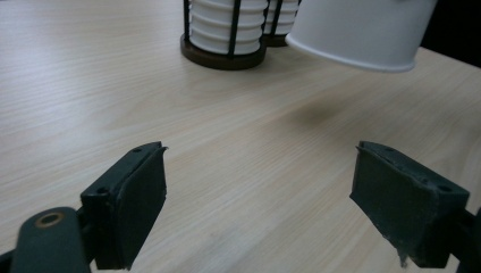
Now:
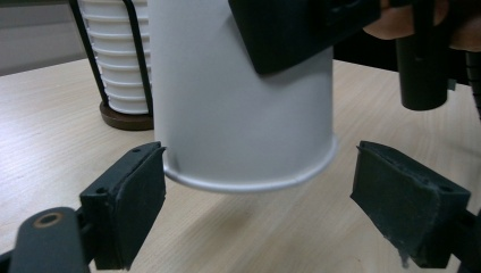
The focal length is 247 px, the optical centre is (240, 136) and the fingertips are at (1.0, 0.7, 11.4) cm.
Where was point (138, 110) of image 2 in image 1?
[220, 50]
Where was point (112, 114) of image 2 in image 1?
[193, 49]
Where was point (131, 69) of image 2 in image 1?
[223, 8]
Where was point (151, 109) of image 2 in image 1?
[231, 51]
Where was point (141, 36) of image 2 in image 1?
out of view
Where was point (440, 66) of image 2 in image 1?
out of view
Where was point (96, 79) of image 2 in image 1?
[185, 11]
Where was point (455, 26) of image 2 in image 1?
out of view
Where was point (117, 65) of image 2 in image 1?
[210, 1]
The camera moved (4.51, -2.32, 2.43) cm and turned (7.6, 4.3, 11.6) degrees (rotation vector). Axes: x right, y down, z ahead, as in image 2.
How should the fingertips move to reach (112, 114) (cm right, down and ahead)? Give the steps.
In image 1: (193, 49)
Lens distortion: small
With the camera's turn undone = (193, 49) rotated by (-7.6, -4.3, -11.6) degrees = (162, 96)
Shift in x = 162 - 112 = 50 px
Pixels from centre = 162 - 240 = -78 px
Depth = (focal length * move right - pixels from centre * move ahead) / shift = (247 * 4.51 - (-78) * 2.43) / 50 = (1113.97 - (-189.54)) / 50 = 1303.51 / 50 = 26.1 cm
Right of the camera = (x - centre x) * depth / focal length = (112 - 240) * 26.1 / 247 = -13.5 cm
Down from the camera = (y - centre y) * depth / focal length = (114 - 136) * 26.1 / 247 = -2.3 cm
Offset = (right, down, depth) - fingertips = (-13.5, -2.3, 26.1) - (1.0, 0.7, 11.4) = (-14.5, -3.0, 14.7) cm
Would the fingertips close on that exact spot? no
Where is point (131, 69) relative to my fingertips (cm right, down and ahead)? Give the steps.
In image 1: (223, 8)
Lens distortion: small
With the camera's turn undone = (223, 8) rotated by (-7.6, -4.3, -11.6) degrees = (185, 53)
Shift in x = 185 - 131 = 54 px
Pixels from centre = 185 - 240 = -55 px
Depth = (focal length * move right - pixels from centre * move ahead) / shift = (247 * 4.51 - (-55) * 2.43) / 54 = (1113.97 - (-133.65)) / 54 = 1247.62 / 54 = 23.1 cm
Right of the camera ~ -10.3 cm
Down from the camera ~ -6.3 cm
Offset = (right, down, depth) - fingertips = (-10.3, -6.3, 23.1) - (1.0, 0.7, 11.4) = (-11.3, -7.0, 11.7) cm
Would the fingertips close on that exact spot? no
